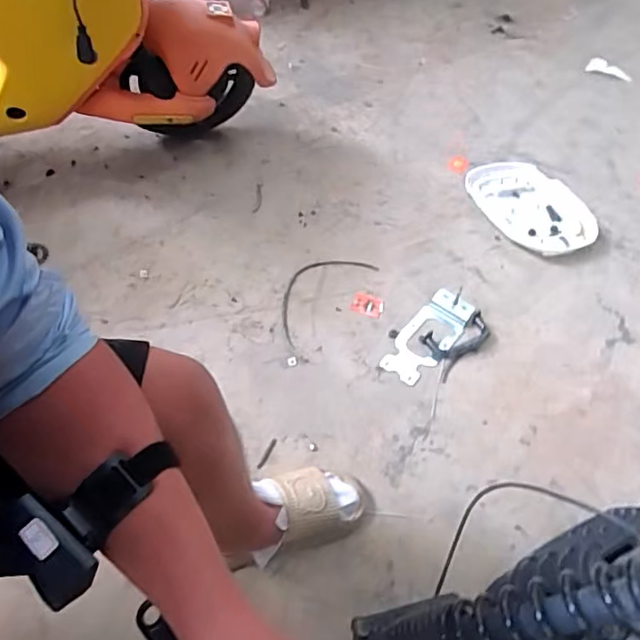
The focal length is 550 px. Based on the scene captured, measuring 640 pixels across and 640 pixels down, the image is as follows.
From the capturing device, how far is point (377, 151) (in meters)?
1.646

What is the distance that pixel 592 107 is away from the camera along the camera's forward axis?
6.195 ft

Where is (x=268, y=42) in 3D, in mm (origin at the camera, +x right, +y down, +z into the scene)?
(-186, -1013, 1958)

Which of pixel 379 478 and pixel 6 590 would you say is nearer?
pixel 6 590

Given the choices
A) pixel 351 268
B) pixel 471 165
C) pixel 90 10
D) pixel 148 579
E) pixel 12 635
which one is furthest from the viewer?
pixel 471 165

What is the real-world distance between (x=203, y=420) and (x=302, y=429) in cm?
55.8

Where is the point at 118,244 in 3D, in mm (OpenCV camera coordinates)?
(-471, -177, 1275)

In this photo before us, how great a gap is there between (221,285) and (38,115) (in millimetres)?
545

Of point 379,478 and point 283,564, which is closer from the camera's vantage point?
point 283,564

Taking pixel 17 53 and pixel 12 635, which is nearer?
pixel 12 635

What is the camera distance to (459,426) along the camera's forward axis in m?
1.072

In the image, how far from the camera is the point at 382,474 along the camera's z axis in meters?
0.993

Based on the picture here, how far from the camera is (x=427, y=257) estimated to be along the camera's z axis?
1.353 metres

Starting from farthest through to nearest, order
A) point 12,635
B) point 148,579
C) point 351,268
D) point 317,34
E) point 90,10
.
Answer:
1. point 317,34
2. point 351,268
3. point 90,10
4. point 12,635
5. point 148,579

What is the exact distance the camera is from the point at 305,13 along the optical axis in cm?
214.6

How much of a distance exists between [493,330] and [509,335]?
0.121 ft

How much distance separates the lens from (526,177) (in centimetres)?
155.5

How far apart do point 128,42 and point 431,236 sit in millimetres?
823

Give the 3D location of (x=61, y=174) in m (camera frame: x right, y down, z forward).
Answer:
(-0.673, -0.378, 1.411)

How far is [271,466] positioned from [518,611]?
24.82 inches

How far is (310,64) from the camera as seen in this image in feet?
6.292

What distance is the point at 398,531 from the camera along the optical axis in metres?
0.934

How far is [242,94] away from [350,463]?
3.319 ft
